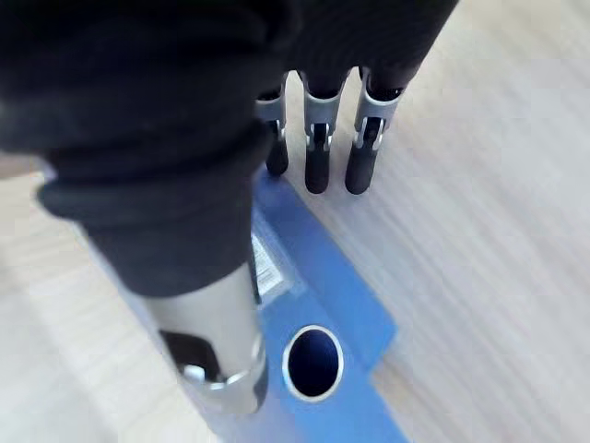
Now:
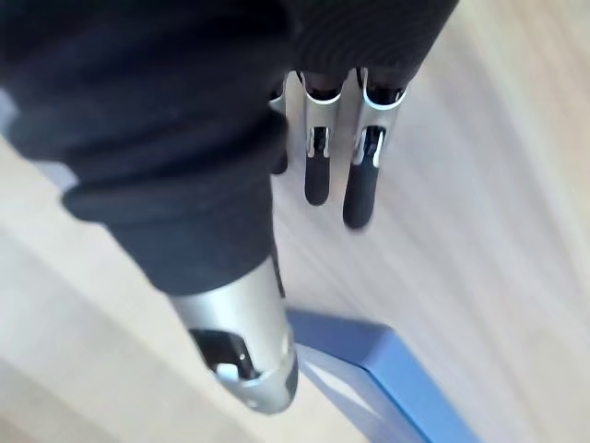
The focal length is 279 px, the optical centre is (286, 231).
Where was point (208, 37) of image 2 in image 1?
on the gripper
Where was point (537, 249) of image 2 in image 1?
out of view
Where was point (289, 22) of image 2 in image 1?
on the gripper
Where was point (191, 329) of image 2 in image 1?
on the gripper
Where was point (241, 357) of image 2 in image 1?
on the gripper
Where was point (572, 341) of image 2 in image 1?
out of view
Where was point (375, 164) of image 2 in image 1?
moved
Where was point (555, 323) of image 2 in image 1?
out of view
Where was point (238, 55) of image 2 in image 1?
on the gripper
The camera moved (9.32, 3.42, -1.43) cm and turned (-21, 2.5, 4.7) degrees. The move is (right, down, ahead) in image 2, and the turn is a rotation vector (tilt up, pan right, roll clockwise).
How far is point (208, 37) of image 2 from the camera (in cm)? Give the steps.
In image 1: it moves with the camera, so can't triangulate
Estimated depth ~ 4.0 cm
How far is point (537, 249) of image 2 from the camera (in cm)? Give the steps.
In image 1: out of view, so can't triangulate
Estimated depth ~ 11.1 cm
